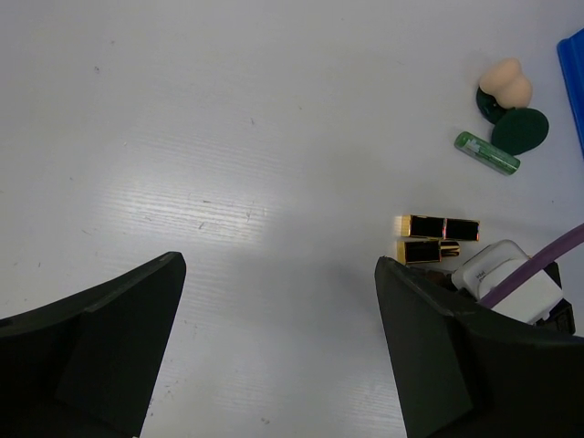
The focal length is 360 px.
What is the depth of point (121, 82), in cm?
36.8
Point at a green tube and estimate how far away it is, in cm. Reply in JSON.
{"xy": [469, 143], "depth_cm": 37.2}
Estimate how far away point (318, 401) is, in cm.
37.0
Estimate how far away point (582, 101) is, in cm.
38.4
